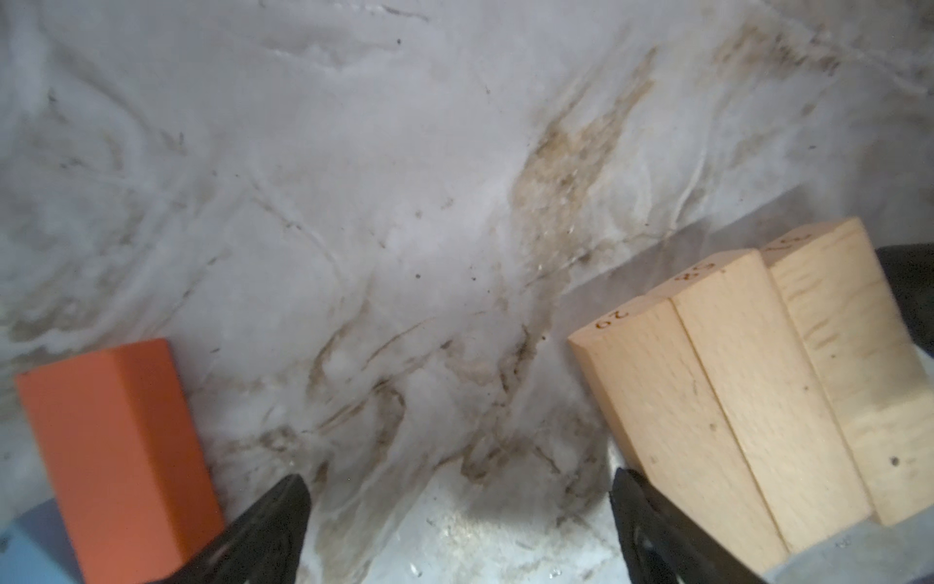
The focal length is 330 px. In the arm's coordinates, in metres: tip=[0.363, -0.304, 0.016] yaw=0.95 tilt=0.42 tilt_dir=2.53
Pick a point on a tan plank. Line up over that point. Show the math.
Tan plank: pixel (822, 262)
Where the gripper would land: (459, 481)
Error right in the picture ≈ 0.090 m
Error up in the picture ≈ 0.062 m
Picture right, in the arm's axes = (cos(yaw), sin(yaw)) = (cos(0.95), sin(0.95)) = (0.582, 0.813)
Picture up, in the arm's axes = (-sin(yaw), cos(yaw)) = (-0.813, 0.582)
Move = error right · picture right + error up · picture up = 0.090 · (0.582, 0.813) + 0.062 · (-0.813, 0.582) = (0.002, 0.109) m
Goal = tip + move = (0.363, -0.304) + (0.002, 0.109) = (0.365, -0.195) m
Distance to move = √(0.002² + 0.109²) = 0.109 m
Lined up before the move (within 0.02 m)? 0.109 ≥ 0.02, so no
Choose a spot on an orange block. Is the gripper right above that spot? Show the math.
Orange block: pixel (105, 406)
Where the gripper would land: (459, 481)
Error right in the picture ≈ -0.092 m
Error up in the picture ≈ 0.028 m
Picture right, in the arm's axes = (cos(yaw), sin(yaw)) = (cos(0.95), sin(0.95)) = (0.582, 0.813)
Picture up, in the arm's axes = (-sin(yaw), cos(yaw)) = (-0.813, 0.582)
Move = error right · picture right + error up · picture up = -0.092 · (0.582, 0.813) + 0.028 · (-0.813, 0.582) = (-0.076, -0.058) m
Goal = tip + move = (0.363, -0.304) + (-0.076, -0.058) = (0.287, -0.362) m
Distance to move = √((-0.076)² + (-0.058)²) = 0.096 m
Lined up (within 0.02 m)? 0.096 ≥ 0.02, so no
